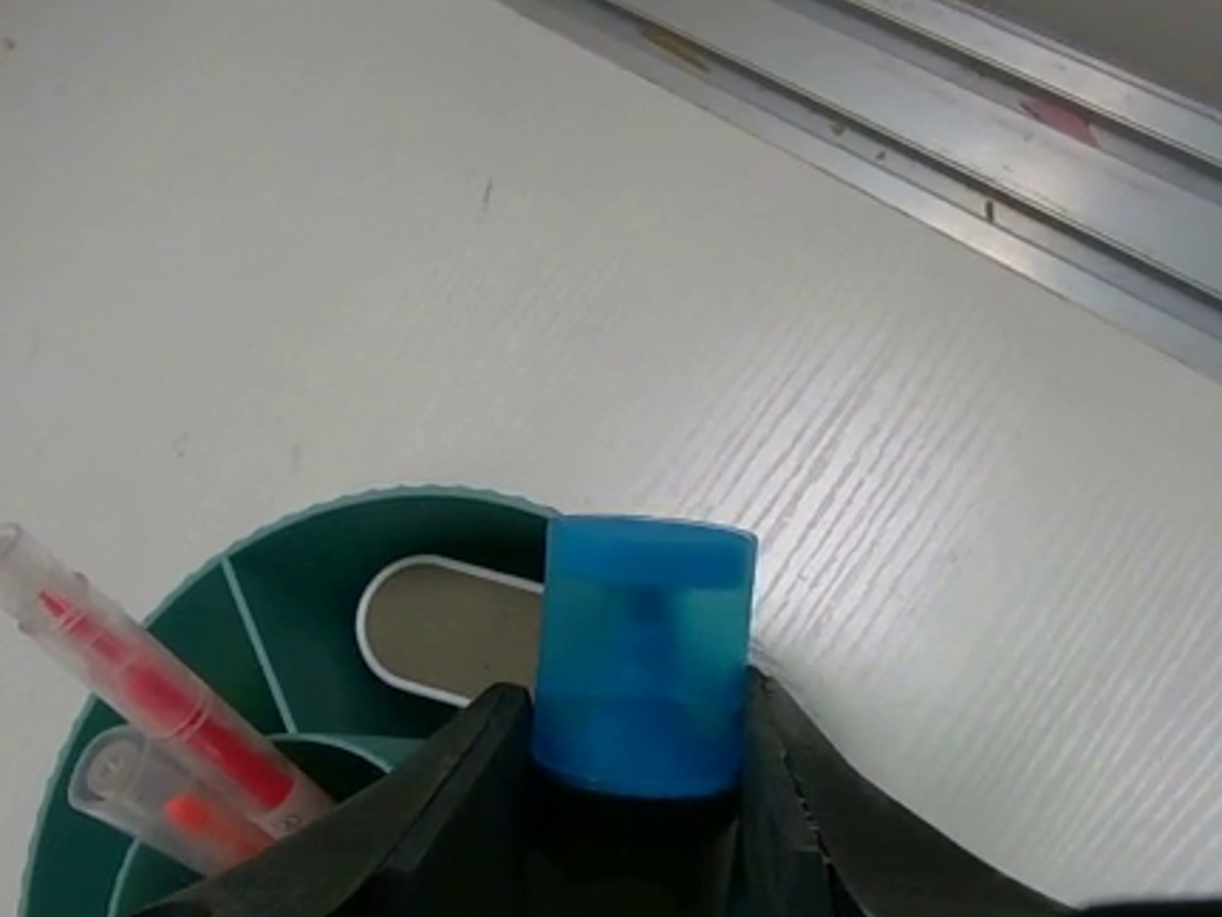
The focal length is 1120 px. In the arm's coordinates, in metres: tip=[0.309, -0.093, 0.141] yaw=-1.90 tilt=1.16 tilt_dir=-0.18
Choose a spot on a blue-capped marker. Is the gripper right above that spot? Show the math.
Blue-capped marker: at (643, 655)
Going straight down, the gripper lands at: (637, 704)
Offset right in the image ≈ 0.007 m
Offset up in the image ≈ 0.004 m
Image right, in the arm's axes = (cos(yaw), sin(yaw)) = (cos(-1.90), sin(-1.90)) = (-0.323, -0.946)
Image up, in the arm's axes = (-sin(yaw), cos(yaw)) = (0.946, -0.323)
Move = offset right × image right + offset up × image up = 0.007 × (-0.323, -0.946) + 0.004 × (0.946, -0.323) = (0.002, -0.008) m
New position = tip + move = (0.309, -0.093) + (0.002, -0.008) = (0.311, -0.101) m
Distance to move = √(0.002² + (-0.008)²) = 0.008 m
Lined up (within 0.02 m)? 0.008 < 0.02, so yes
